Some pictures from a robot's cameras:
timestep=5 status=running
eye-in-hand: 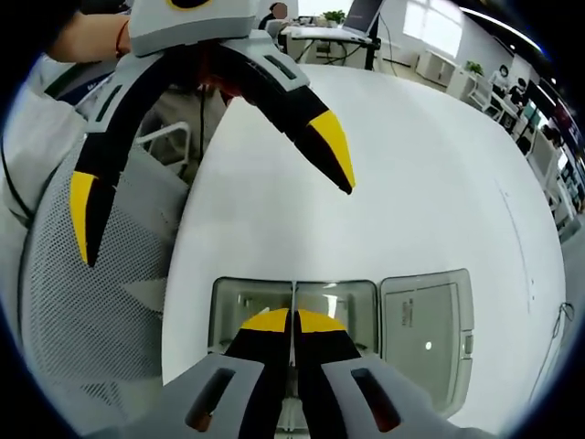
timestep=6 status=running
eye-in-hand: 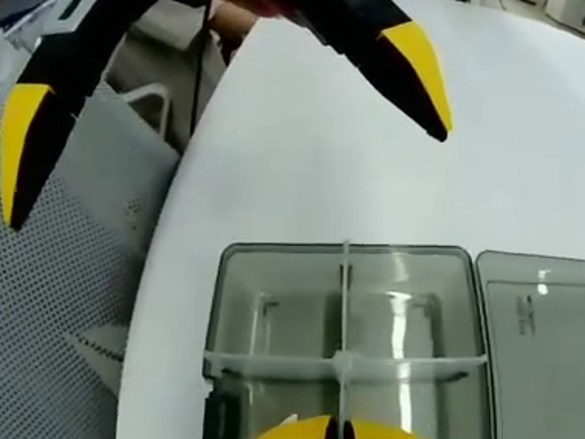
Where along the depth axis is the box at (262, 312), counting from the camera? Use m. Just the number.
0.179
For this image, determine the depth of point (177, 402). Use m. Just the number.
0.156
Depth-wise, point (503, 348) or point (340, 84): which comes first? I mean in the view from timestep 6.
point (503, 348)
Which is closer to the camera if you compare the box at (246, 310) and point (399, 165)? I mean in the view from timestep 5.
box at (246, 310)
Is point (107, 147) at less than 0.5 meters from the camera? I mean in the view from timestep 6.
Yes.
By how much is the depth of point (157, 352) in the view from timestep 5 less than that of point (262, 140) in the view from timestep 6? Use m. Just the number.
0.126
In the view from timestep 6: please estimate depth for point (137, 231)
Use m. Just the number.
0.235
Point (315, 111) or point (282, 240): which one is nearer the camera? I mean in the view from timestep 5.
point (315, 111)
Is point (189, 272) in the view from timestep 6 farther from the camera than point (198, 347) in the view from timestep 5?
Yes.
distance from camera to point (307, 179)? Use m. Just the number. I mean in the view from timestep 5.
0.226
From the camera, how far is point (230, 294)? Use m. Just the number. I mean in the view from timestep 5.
0.138
